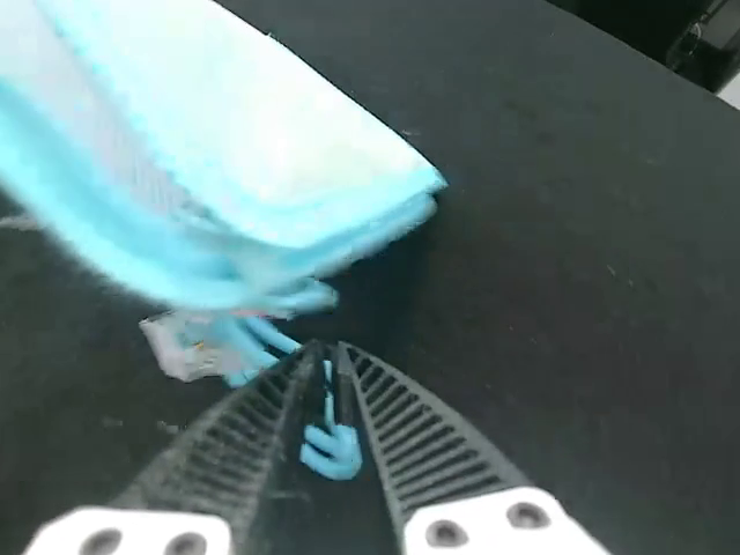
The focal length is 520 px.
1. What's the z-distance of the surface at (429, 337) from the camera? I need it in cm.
22.6 centimetres
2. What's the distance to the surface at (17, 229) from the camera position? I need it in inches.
8.6 inches
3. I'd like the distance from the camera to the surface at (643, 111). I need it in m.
0.328 metres
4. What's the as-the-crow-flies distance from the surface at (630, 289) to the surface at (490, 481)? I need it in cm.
20.6 centimetres
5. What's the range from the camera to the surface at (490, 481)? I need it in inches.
3.3 inches
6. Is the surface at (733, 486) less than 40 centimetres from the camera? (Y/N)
Y
